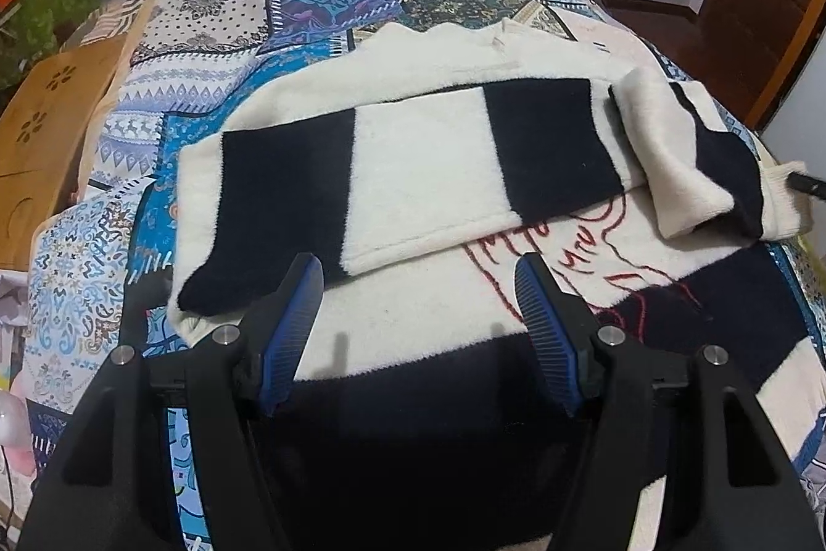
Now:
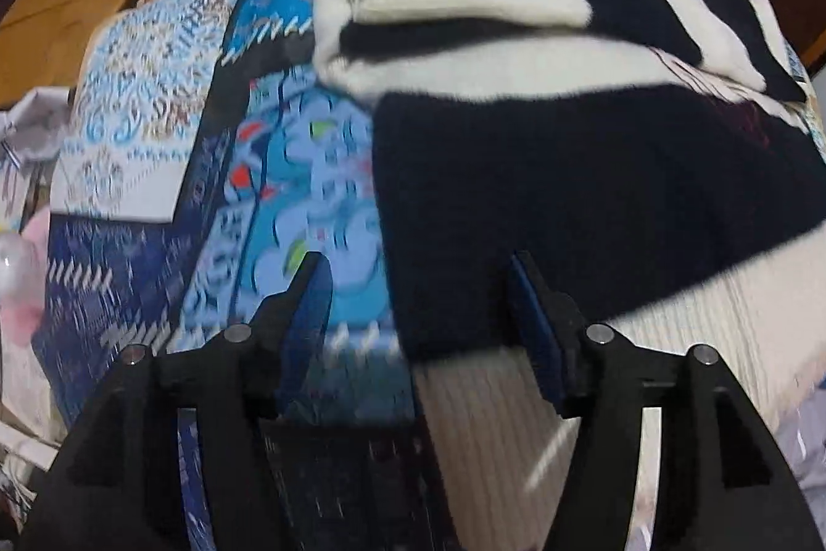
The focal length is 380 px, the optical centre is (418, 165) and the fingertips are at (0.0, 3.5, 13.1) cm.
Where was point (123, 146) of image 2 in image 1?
[67, 356]
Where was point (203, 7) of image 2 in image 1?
[109, 224]
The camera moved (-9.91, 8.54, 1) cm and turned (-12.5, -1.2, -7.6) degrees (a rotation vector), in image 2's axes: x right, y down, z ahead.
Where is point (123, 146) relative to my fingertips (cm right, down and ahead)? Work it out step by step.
In image 1: (67, 356)
Lens distortion: too large to triangulate
Depth: about 19.2 cm
Right of the camera: about -19.3 cm
Down from the camera: about -1.2 cm
From the fingertips = (right, down, depth) - fingertips = (-19.3, -1.2, 19.2) - (0.0, 3.5, 13.1) = (-19.3, -4.7, 6.1) cm
Between the fingers? no
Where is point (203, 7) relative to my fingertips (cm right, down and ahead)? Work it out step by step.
In image 1: (109, 224)
Lens distortion: too large to triangulate
Depth: about 25.0 cm
Right of the camera: about -17.2 cm
Down from the camera: about -12.7 cm
From the fingertips = (right, down, depth) - fingertips = (-17.2, -12.7, 25.0) - (0.0, 3.5, 13.1) = (-17.2, -16.2, 11.9) cm
Between the fingers? no
